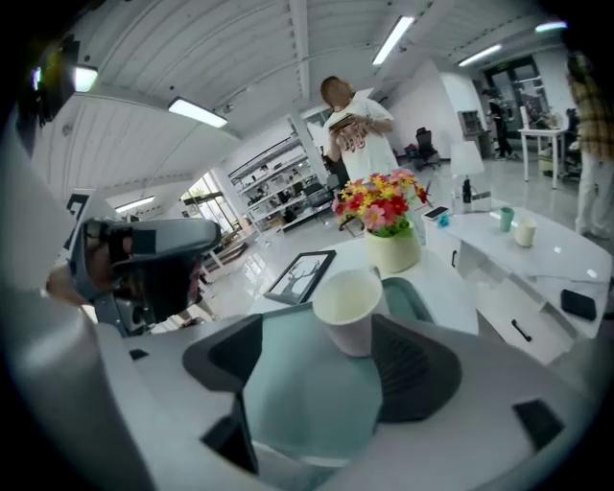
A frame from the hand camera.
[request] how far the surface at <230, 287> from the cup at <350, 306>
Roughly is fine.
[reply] They're about 2714 millimetres apart.
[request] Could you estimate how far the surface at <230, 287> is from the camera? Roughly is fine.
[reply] The camera is 2315 millimetres from the surface at <230, 287>.
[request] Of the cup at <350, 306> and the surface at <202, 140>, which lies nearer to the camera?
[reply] The cup at <350, 306>, it seems.
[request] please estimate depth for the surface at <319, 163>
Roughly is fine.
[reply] About 3106 millimetres.
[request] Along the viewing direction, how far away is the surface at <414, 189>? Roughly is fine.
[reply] I'd estimate 179 millimetres.
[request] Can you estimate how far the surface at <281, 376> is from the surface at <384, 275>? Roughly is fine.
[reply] Roughly 260 millimetres.
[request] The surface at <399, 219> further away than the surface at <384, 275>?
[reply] no
